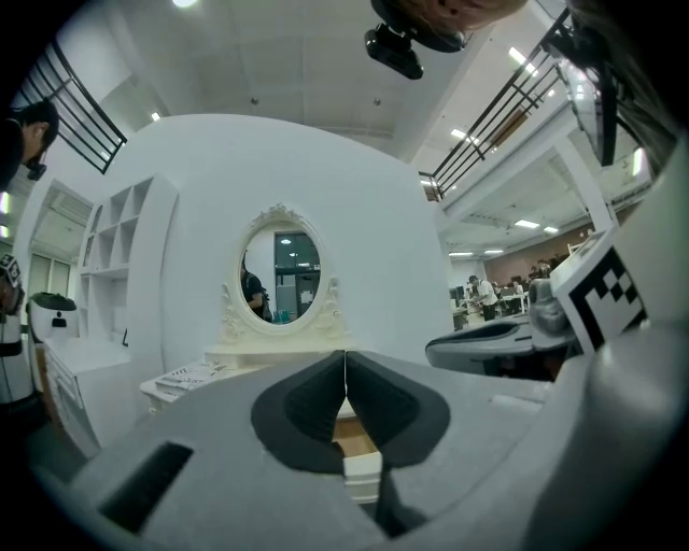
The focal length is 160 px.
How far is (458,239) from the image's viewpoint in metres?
4.776

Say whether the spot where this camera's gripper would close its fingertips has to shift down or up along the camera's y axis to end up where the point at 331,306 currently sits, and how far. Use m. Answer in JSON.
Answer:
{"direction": "down", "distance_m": 0.113}

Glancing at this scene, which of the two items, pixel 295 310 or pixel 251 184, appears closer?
pixel 295 310

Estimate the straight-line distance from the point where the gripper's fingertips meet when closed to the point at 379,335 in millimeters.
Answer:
820

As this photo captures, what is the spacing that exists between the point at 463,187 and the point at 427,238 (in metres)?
2.479

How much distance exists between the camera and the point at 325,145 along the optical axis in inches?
42.39

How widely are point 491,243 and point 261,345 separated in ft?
24.355

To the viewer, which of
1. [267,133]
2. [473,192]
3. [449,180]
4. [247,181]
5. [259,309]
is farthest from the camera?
[449,180]

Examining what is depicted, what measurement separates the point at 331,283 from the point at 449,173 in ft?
14.116

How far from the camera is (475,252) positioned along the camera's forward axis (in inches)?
204.48

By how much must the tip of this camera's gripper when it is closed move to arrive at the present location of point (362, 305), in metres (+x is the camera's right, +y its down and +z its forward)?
(0.086, 0.120, 0.768)

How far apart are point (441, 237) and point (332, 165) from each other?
4788 millimetres

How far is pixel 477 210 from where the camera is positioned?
2872 millimetres

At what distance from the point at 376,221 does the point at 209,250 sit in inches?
41.01

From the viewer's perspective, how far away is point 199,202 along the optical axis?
834 mm

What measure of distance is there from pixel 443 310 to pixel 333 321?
28.10 inches

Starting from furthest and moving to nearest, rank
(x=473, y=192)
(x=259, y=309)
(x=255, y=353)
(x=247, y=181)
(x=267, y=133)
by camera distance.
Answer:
(x=473, y=192) > (x=267, y=133) > (x=247, y=181) > (x=259, y=309) > (x=255, y=353)

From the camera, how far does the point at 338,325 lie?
0.804m

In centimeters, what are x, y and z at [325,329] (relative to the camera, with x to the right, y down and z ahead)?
(-9.7, 28.3, 78.9)

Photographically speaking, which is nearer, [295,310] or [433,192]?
[295,310]

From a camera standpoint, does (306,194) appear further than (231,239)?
Yes

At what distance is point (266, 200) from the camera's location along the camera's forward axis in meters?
0.909

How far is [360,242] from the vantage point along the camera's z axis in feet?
3.124

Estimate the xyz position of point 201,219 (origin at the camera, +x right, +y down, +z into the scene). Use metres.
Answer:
(-0.922, -0.353, 0.819)

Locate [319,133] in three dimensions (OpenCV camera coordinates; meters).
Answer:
(-0.215, -1.167, 1.102)

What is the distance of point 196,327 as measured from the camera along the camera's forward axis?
0.700 meters

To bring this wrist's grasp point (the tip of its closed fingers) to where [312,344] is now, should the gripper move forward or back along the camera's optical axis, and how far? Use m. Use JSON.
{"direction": "forward", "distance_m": 0.618}
